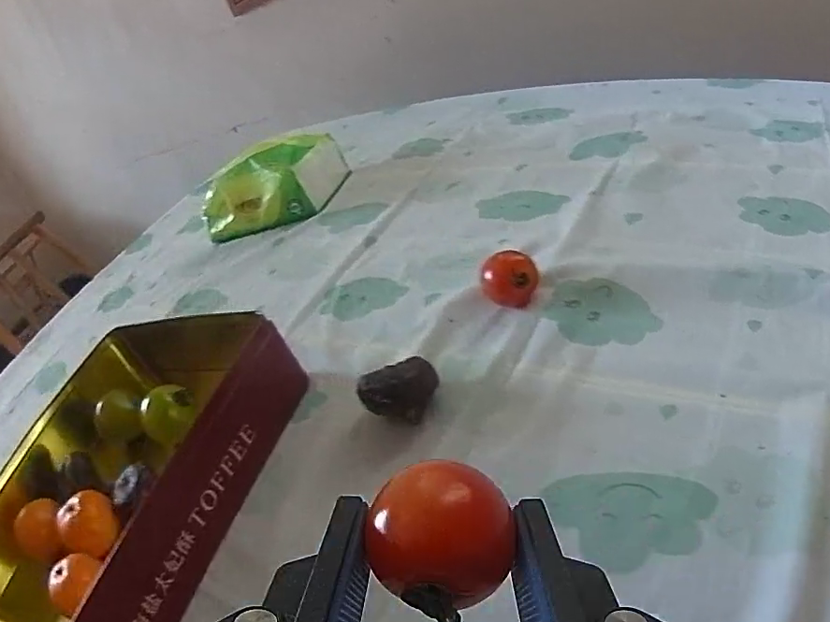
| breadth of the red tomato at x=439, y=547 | 3.1 centimeters |
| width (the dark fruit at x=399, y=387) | 3.7 centimeters |
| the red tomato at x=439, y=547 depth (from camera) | 10.4 centimeters |
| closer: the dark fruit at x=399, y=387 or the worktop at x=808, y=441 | the worktop |
